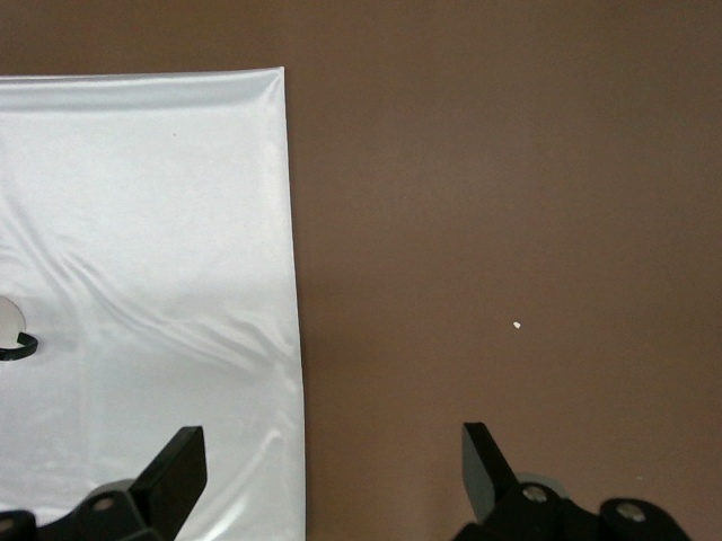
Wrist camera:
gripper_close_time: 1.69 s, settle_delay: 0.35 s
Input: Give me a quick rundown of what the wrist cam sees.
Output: A shiny white cloth with some wrinkles lies on the left side of a plain brown surface. Two black gripper fingers come in from the bottom edge, and a pale round object with a black curved piece is cut off at the left edge. The right side is mostly bare apart from a tiny white speck.
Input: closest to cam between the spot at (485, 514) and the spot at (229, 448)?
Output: spot at (485, 514)
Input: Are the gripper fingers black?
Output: Yes, they're black.
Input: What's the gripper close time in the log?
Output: The gripper close time is 1.69 s.
